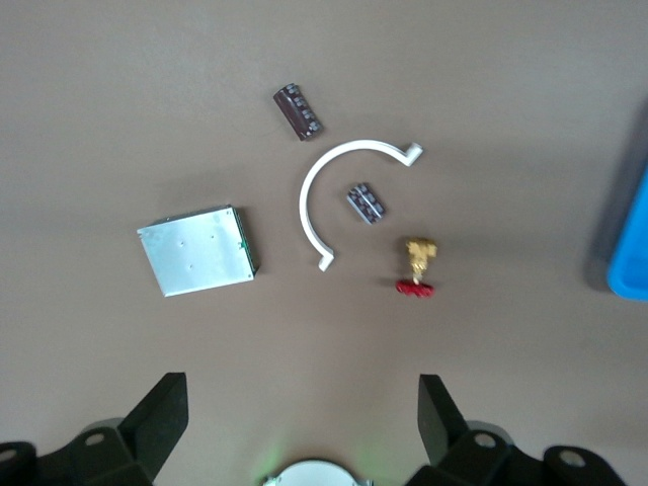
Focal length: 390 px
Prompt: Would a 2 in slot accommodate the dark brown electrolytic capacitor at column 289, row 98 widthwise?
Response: yes

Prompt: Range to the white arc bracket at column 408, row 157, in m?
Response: 0.470

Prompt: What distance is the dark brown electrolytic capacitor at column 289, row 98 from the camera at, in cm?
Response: 44.9

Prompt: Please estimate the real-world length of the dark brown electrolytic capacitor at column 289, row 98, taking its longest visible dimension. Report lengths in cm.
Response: 6.2

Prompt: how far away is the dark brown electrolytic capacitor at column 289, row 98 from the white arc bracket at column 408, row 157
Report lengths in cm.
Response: 15.6

